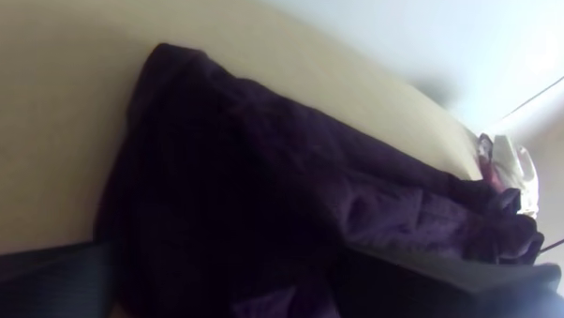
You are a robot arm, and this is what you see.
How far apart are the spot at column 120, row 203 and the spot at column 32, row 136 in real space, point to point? 5.0 centimeters
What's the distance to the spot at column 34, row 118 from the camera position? 11.0 centimeters
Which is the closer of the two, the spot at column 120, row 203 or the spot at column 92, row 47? the spot at column 120, row 203
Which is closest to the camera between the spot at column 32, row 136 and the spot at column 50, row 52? the spot at column 32, row 136
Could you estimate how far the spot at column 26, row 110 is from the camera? 10.8 centimeters
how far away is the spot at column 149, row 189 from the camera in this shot 12.1 centimeters
